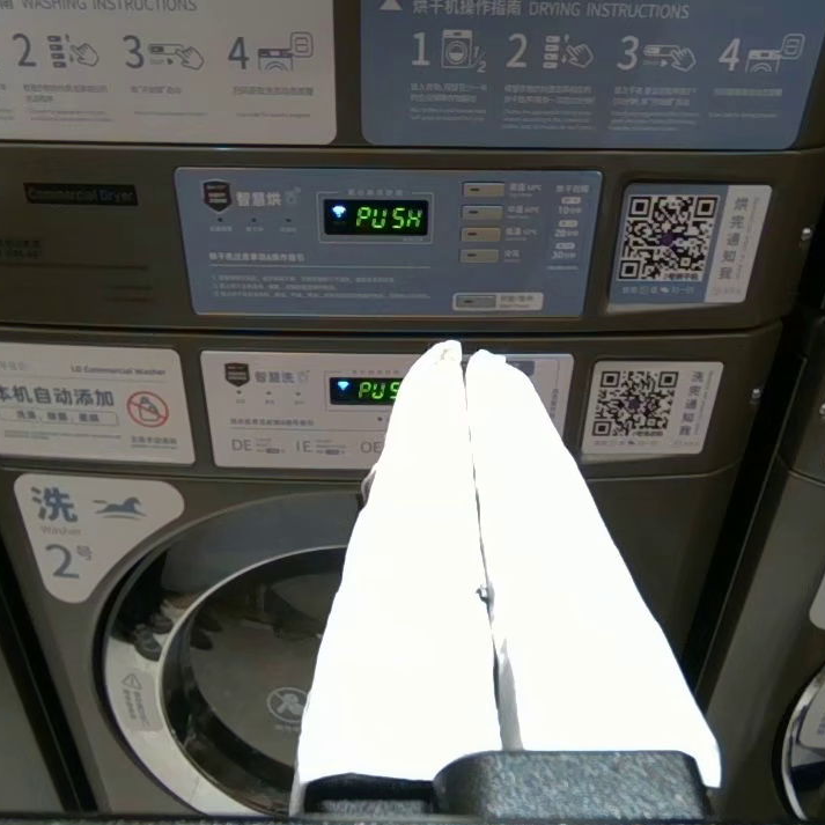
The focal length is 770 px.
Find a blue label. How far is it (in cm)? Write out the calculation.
Position in the image: (493, 73)
Endpoints: (362, 74), (812, 74)
Span in the image = 812 - 362 = 450 px
Actual span ≈ 28.1 cm
Distance = focal length * actual span / span in the image = 770 * 28.1 / 450 = 48.1 cm
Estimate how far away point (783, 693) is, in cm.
75.5
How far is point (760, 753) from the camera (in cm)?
80.7
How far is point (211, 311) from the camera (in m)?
0.547
